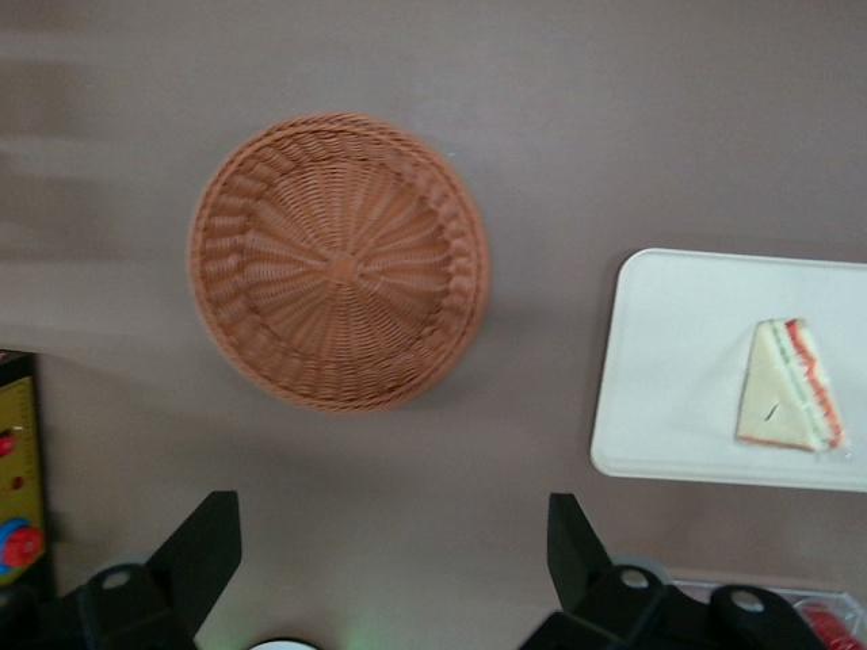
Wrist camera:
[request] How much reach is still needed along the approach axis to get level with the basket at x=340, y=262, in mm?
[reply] 402
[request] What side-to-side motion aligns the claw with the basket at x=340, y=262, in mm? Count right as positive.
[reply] -86
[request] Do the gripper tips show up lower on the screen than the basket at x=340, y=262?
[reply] yes
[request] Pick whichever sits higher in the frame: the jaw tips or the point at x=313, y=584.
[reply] the jaw tips
